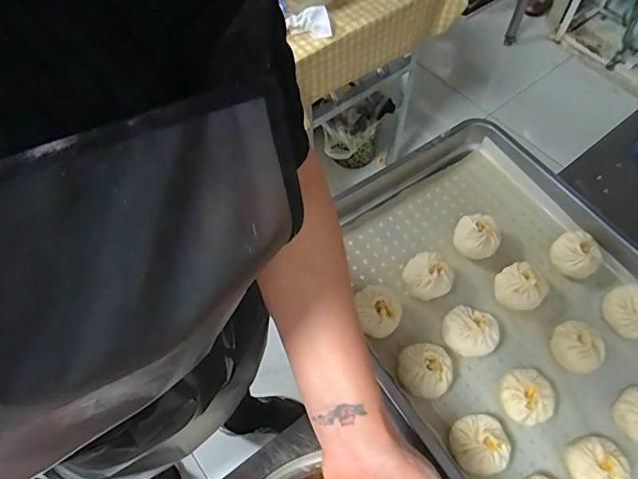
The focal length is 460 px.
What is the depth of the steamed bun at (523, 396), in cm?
53.5
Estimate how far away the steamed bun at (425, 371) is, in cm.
55.0
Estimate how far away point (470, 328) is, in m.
0.545
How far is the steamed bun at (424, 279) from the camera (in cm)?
61.2
